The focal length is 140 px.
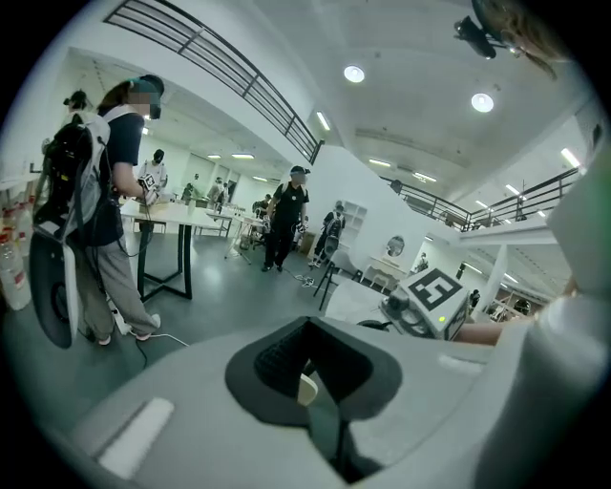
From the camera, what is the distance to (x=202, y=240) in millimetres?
2328

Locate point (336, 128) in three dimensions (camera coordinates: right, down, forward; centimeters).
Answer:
(117.2, -469.5, 477.2)

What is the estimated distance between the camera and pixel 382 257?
354.9 cm

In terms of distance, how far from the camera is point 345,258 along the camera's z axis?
2.032m

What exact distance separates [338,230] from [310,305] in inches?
62.80

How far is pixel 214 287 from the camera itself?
132.7 centimetres

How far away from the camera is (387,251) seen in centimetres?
350.6

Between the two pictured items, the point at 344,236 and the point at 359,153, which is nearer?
the point at 344,236

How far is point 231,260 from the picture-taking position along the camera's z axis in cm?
206.2

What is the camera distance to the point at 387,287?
3.372 metres

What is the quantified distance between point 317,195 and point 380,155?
17.115 feet

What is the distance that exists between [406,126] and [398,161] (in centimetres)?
238.0

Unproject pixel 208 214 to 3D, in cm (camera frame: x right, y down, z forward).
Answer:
(-189.8, -61.6, 245.1)

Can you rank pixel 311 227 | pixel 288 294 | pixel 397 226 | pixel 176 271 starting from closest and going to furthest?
pixel 176 271 → pixel 288 294 → pixel 397 226 → pixel 311 227

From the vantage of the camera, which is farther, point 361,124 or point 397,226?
point 361,124

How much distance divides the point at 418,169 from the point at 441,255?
14.469 ft

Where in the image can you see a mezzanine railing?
(221, 59)

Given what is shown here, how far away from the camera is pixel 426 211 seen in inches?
174.45
